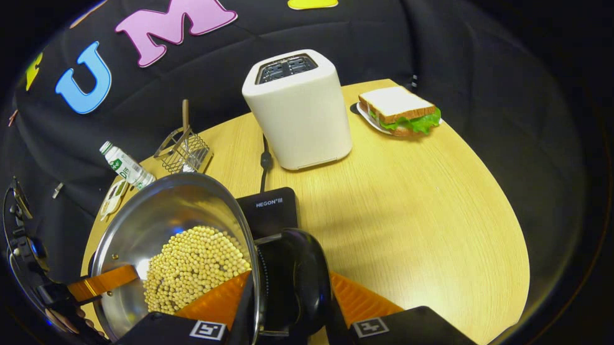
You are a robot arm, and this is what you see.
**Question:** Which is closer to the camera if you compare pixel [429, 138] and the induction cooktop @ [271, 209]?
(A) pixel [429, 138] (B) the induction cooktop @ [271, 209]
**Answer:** (B) the induction cooktop @ [271, 209]

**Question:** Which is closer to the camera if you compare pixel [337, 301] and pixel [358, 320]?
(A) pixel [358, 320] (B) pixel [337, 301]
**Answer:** (A) pixel [358, 320]

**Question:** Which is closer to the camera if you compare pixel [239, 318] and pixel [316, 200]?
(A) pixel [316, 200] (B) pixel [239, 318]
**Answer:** (B) pixel [239, 318]

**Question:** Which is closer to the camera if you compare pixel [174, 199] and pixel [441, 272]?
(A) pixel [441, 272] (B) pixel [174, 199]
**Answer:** (A) pixel [441, 272]

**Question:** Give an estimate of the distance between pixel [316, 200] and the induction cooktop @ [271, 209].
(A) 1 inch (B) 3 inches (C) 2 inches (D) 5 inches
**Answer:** (B) 3 inches

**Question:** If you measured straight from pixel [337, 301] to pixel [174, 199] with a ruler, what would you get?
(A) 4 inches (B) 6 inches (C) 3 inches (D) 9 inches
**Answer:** (D) 9 inches

